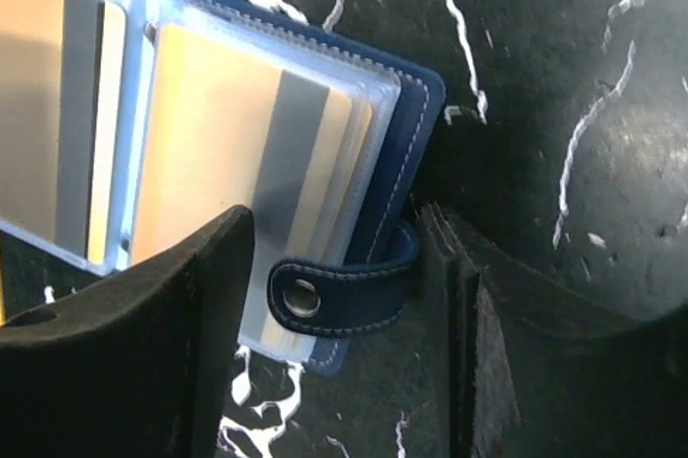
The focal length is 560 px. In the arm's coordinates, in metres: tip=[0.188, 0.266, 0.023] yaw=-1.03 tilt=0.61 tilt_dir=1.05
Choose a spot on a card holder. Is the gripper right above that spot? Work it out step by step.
Card holder: pixel (152, 104)
Going straight down, the gripper lands at: (335, 215)
Gap right in the image ~ -0.051 m
Gap up in the image ~ 0.027 m
Image right, in the arm's axes = (cos(yaw), sin(yaw)) = (cos(-1.03), sin(-1.03)) = (0.515, -0.857)
Image up, in the arm's axes = (-sin(yaw), cos(yaw)) = (0.857, 0.515)
Move = gap right * image right + gap up * image up = -0.051 * (0.515, -0.857) + 0.027 * (0.857, 0.515) = (-0.003, 0.058) m
Target = tip + move = (0.188, 0.266) + (-0.003, 0.058) = (0.185, 0.324) m
Length of the move = sqrt((-0.003)**2 + 0.058**2) = 0.058 m
Lined up (within 0.02 m)? 0.058 >= 0.02, so no
